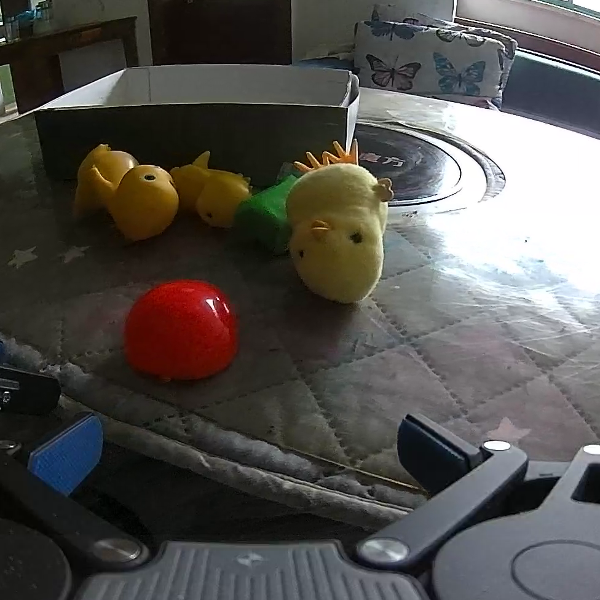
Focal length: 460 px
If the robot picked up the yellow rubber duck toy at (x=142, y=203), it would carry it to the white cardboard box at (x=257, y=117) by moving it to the right in the frame.
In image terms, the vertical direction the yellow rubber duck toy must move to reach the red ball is down.
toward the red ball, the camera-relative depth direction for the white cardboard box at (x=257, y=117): closer
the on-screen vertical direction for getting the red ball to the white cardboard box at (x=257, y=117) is up
